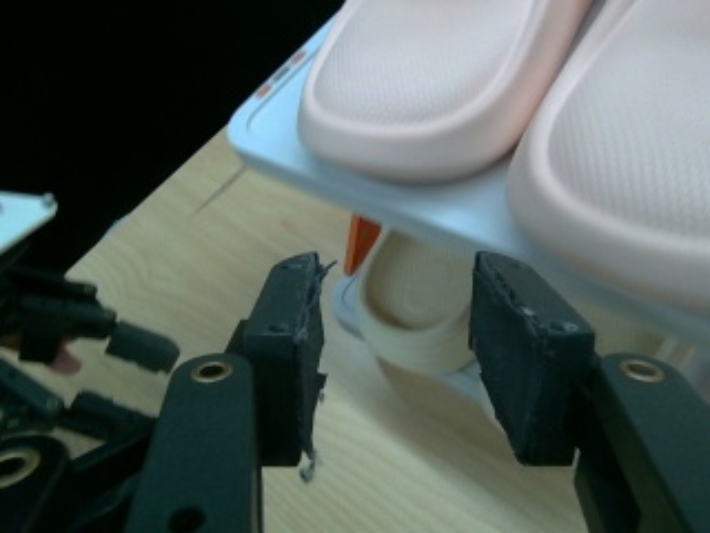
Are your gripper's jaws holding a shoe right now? No, the gripper's jaws are open and not holding anything.
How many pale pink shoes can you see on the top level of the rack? There are two pale pink shoes on the top level.
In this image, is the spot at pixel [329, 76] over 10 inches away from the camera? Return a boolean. False
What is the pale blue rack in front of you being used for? It is being used to hold shoes.
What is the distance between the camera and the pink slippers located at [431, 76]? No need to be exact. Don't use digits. Seven inches
